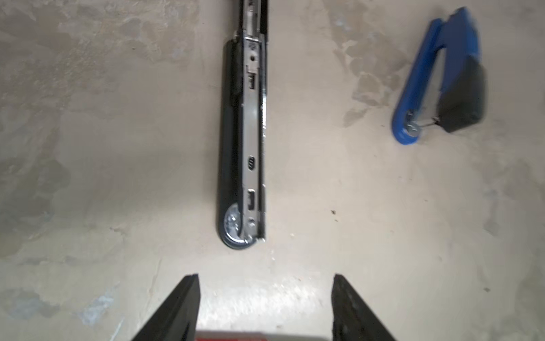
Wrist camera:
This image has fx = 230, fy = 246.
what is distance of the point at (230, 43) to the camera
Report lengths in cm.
17.3
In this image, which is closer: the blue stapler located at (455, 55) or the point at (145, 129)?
point at (145, 129)
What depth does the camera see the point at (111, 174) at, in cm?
15.0
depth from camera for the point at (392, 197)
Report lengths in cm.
24.4
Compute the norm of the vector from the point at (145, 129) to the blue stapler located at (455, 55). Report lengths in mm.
286
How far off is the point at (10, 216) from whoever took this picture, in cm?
13.1
